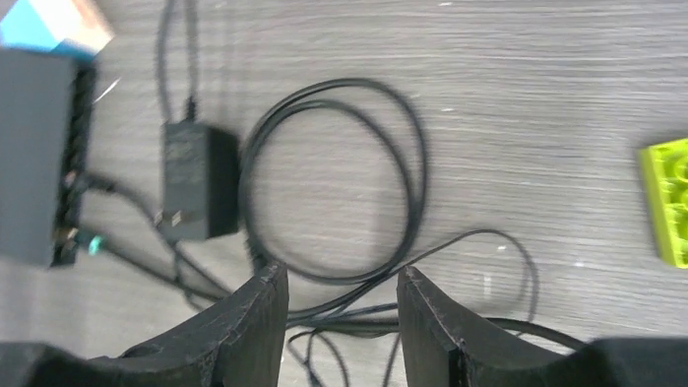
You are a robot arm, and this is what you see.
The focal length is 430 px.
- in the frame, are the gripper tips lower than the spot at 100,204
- Yes.
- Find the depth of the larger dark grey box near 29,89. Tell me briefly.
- About 311 millimetres.
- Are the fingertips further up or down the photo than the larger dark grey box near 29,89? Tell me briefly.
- In the photo, the fingertips appear further down.
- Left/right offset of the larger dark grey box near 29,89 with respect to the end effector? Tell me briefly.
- 233 millimetres to the left, roughly.
